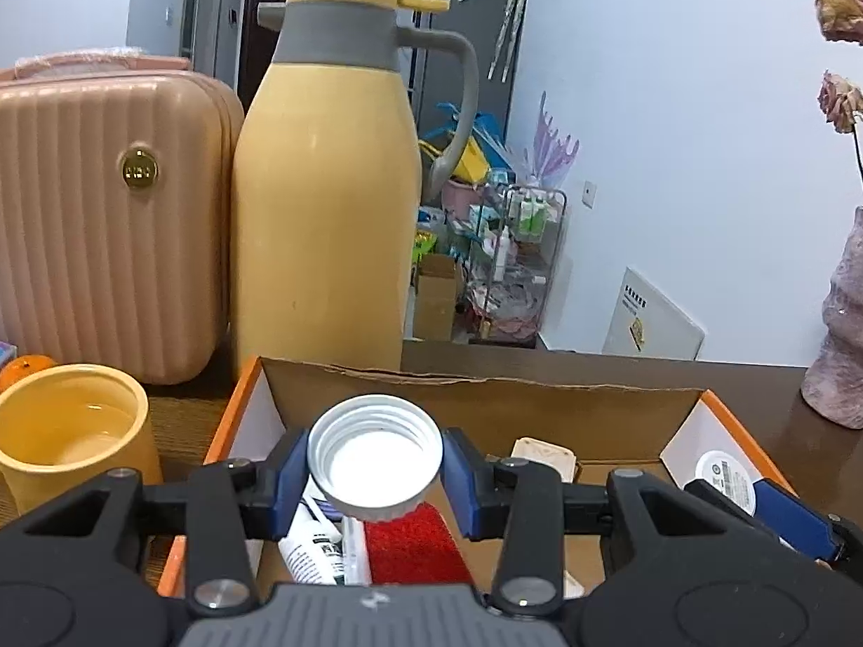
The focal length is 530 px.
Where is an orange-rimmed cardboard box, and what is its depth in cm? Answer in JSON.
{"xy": [448, 392], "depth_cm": 33.4}
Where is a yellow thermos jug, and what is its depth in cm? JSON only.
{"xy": [325, 195], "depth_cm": 32.9}
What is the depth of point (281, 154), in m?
0.32
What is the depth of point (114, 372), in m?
0.28
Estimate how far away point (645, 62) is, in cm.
128.9
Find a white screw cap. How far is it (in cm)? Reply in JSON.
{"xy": [376, 459], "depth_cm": 14.9}
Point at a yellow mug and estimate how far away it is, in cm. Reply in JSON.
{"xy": [62, 447], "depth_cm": 26.8}
